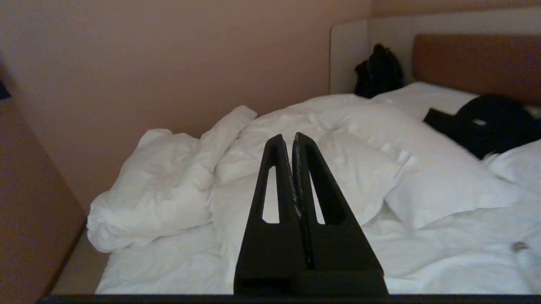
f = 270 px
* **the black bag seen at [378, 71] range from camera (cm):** 192.5
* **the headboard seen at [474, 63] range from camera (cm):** 148.7
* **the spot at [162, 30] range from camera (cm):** 185.9
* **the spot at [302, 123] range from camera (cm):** 139.5
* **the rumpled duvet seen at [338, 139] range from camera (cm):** 112.3
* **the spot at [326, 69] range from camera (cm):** 233.5
